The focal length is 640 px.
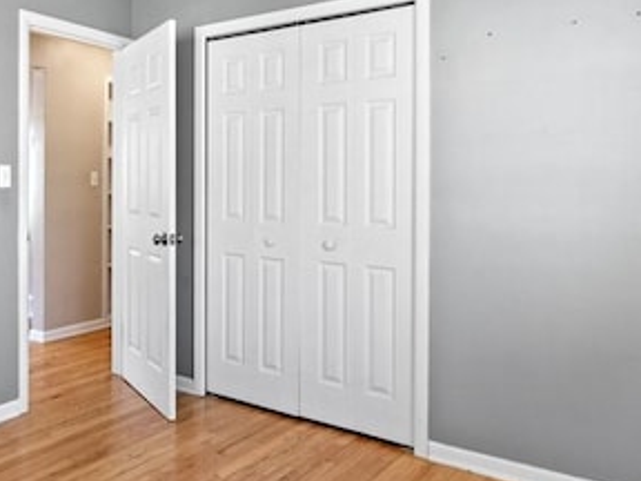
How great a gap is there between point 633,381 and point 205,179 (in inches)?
84.0

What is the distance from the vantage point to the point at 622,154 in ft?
9.03

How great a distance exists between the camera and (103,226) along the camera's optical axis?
5.12 metres

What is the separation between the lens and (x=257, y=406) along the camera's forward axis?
3.58 metres

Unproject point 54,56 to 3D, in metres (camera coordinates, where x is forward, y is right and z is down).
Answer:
(4.57, -2.04, -1.42)

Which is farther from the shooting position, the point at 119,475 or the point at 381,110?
the point at 381,110

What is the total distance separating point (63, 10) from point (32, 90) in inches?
57.5

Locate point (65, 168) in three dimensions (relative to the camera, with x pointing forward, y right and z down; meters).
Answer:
(4.75, -2.00, -0.56)

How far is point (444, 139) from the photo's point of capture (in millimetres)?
3035

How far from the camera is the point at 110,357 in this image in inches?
171

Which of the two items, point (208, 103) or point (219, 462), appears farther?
point (208, 103)

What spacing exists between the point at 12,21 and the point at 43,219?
6.41 ft

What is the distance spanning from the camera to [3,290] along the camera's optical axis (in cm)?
304

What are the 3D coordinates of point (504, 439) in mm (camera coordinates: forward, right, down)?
(3035, 715, 813)

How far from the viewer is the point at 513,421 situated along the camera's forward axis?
3.01 metres

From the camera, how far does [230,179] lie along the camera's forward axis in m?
3.55

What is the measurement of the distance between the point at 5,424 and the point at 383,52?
2.60 m

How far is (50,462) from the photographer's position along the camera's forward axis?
269 cm

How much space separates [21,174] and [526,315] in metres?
2.43

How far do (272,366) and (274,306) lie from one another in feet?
1.05
